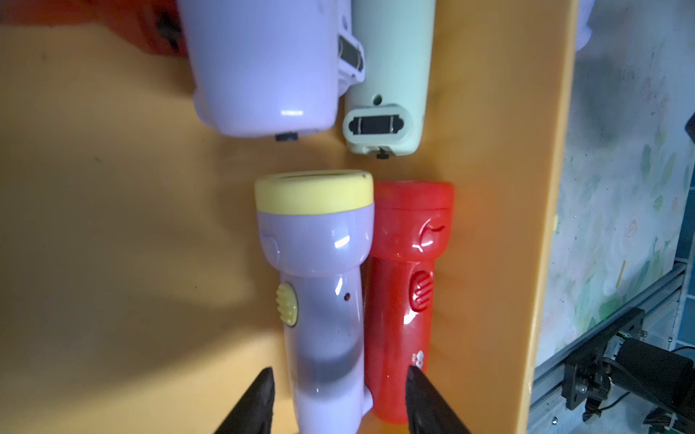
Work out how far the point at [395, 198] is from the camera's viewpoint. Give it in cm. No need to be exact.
10

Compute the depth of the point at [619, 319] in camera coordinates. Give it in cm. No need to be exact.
35

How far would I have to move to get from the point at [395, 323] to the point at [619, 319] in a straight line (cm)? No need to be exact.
44

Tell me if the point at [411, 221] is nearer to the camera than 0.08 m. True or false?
False.

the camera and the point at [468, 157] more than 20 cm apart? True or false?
False.

